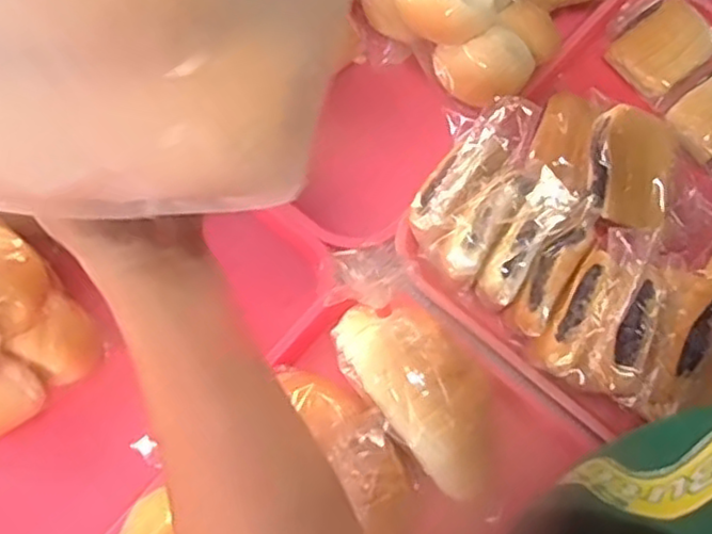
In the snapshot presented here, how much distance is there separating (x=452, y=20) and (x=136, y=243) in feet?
1.04

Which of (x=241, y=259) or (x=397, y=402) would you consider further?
(x=241, y=259)

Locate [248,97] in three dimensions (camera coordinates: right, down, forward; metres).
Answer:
(-0.037, -0.059, 0.254)

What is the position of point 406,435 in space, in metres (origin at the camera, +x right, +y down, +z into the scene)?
(0.034, 0.107, 0.478)

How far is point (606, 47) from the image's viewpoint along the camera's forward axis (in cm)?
63.7

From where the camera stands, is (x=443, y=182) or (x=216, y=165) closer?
(x=216, y=165)

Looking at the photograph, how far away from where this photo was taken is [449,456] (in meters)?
0.47

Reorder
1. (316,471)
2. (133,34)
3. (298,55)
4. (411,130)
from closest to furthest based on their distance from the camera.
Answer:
(133,34) → (298,55) → (316,471) → (411,130)

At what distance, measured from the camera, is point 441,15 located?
1.845 ft

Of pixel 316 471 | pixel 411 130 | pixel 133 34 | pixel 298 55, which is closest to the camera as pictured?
pixel 133 34

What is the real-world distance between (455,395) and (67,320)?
27.4 centimetres

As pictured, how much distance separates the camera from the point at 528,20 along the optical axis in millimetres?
596

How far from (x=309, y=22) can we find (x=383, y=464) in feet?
0.98

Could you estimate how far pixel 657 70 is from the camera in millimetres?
624

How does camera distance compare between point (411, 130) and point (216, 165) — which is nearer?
point (216, 165)

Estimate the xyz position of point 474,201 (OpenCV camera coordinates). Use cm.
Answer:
(9.0, -4.9, 53.7)

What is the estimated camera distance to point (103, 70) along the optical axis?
232 millimetres

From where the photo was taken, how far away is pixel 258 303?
0.59 meters

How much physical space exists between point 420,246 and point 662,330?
0.637 ft

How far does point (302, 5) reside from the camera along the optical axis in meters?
0.26

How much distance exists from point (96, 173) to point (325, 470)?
18.5cm

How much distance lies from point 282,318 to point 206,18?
0.37 m

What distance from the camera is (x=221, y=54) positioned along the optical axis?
0.778ft
